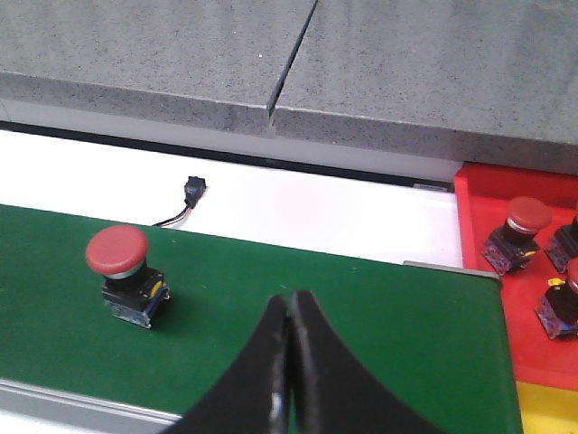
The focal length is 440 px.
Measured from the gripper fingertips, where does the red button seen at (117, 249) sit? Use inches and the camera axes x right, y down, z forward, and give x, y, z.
[-4.3, -0.2, 6.6]
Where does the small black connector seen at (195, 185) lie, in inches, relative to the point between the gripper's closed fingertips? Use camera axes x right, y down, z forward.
[-4.2, -2.2, 15.6]
